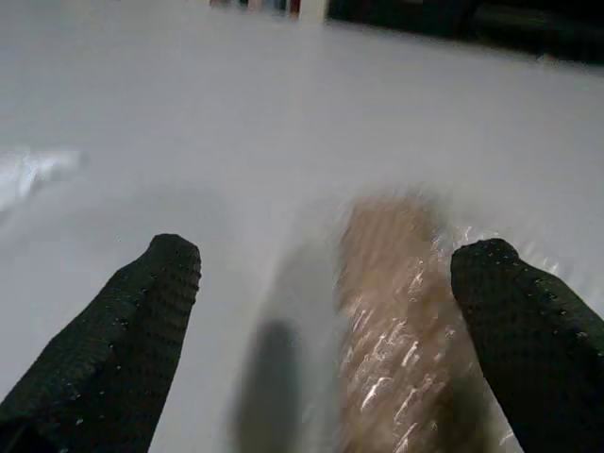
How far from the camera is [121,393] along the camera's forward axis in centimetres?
6.1

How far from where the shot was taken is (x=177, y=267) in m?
0.08

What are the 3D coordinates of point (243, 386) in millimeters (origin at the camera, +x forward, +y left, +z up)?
(122, 19, -53)

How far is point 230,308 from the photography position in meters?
0.14

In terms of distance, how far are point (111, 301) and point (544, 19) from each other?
1195 mm

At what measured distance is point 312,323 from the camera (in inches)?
5.68

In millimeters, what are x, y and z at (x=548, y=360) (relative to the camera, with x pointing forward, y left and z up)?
(65, -43, -24)

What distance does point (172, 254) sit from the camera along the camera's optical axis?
8.2cm

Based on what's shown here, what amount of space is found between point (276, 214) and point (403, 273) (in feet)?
0.31

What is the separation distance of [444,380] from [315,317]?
0.205 ft

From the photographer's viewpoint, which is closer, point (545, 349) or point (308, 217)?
point (545, 349)

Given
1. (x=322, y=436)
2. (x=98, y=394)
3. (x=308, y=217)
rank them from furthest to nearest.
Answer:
(x=308, y=217)
(x=322, y=436)
(x=98, y=394)

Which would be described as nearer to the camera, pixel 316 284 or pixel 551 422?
pixel 551 422

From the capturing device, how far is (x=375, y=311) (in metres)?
0.10

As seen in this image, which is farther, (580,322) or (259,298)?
(259,298)

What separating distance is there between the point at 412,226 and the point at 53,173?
0.18 metres

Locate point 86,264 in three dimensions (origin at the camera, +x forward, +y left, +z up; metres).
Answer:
(0.153, 0.087, -0.017)

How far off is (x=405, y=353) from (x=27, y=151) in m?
0.22

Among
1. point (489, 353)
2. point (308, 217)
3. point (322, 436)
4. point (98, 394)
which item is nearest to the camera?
point (98, 394)

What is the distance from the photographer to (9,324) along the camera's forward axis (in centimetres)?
12.8

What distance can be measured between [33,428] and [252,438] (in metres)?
0.07

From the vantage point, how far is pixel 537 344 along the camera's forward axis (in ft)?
0.22

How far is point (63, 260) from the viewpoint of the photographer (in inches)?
6.03
